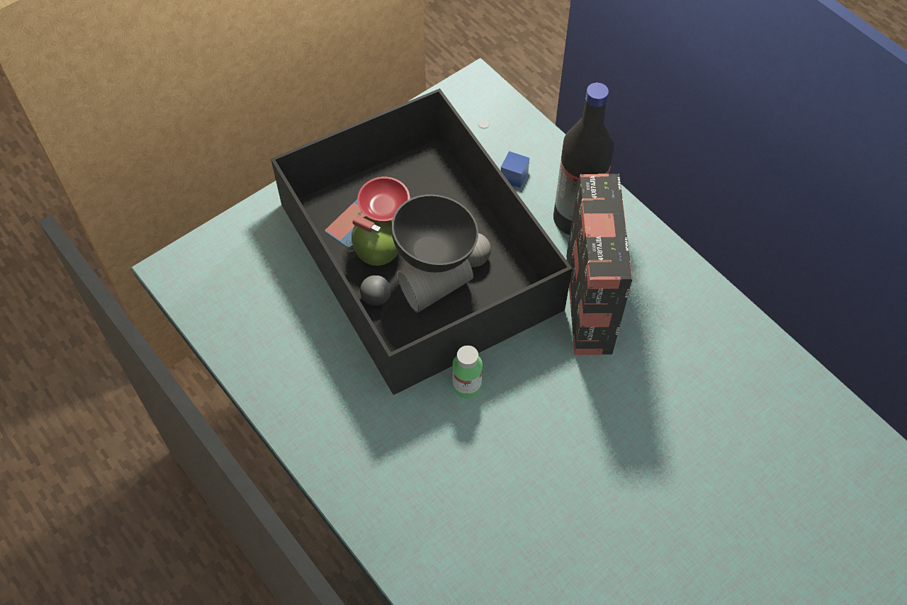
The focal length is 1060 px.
Input: Please tell me the depth of the bottle at (x=583, y=154) as seen from the camera. (Unit: m) A rough figure will do. Format: JSON
Output: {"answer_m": 1.6}
Input: depth of the block at (x=515, y=168)
(Unit: m) A rough figure will do. Format: JSON
Output: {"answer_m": 1.7}
Input: I'd like to know the distance between the plug at (x=365, y=224) and point (x=368, y=291). (Unit: m) A rough figure will do. Format: JSON
Output: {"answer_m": 0.1}
Input: How far away does the cup at (x=431, y=284) sit from the point where this was shot (m)? A rough figure will do. Format: JSON
Output: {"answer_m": 1.6}
Input: distance from camera to the plug at (x=365, y=224) (m)? A rough figure will do. Format: JSON
Output: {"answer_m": 1.6}
Input: Find the depth of point (x=640, y=143). (Unit: m) A rough figure will do. Format: JSON
Output: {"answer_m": 2.1}
Input: Please give distance of the cup at (x=431, y=284) from the block at (x=515, y=168). (Unit: m) A rough figure will do. Format: JSON
Output: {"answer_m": 0.3}
Input: Camera distance of point (x=197, y=560) (m)? A rough figure will do. Format: JSON
Output: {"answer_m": 2.1}
